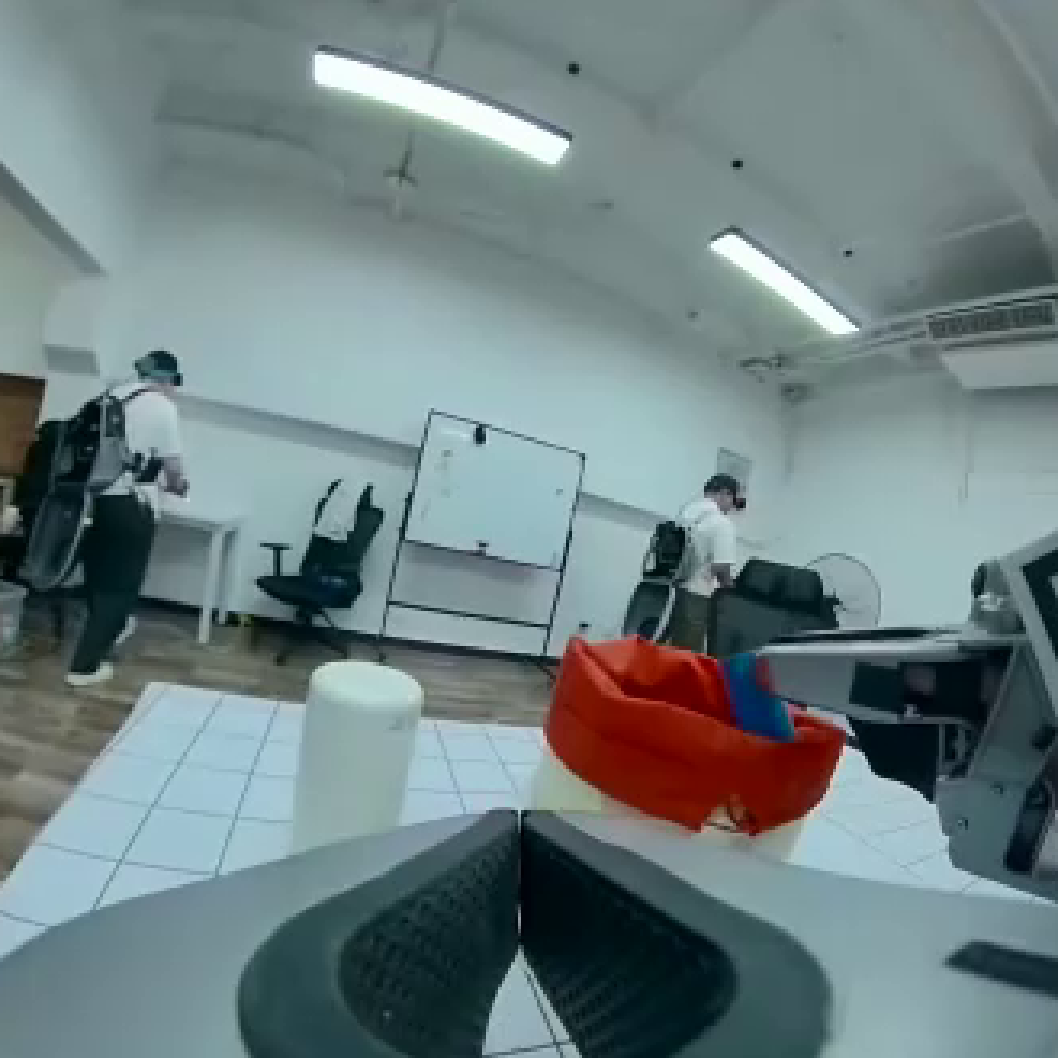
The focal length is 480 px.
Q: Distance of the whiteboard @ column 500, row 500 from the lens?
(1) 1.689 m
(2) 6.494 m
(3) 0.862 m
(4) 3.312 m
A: 4
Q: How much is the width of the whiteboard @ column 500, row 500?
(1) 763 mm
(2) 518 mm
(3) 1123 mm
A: 3
